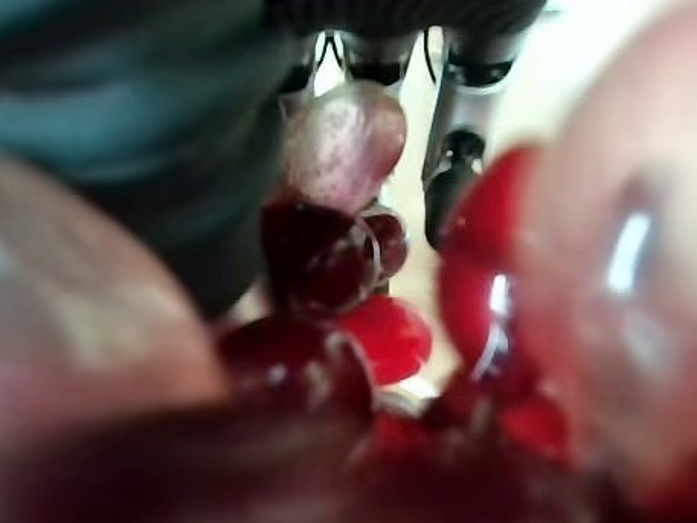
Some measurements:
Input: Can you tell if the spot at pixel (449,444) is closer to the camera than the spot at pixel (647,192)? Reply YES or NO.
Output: YES
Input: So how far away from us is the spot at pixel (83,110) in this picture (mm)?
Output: 63 mm
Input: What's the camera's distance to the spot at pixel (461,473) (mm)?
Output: 75 mm
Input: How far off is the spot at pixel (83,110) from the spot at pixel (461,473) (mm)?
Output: 76 mm
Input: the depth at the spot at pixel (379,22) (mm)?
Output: 81 mm
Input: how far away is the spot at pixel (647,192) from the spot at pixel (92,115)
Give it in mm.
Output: 117 mm
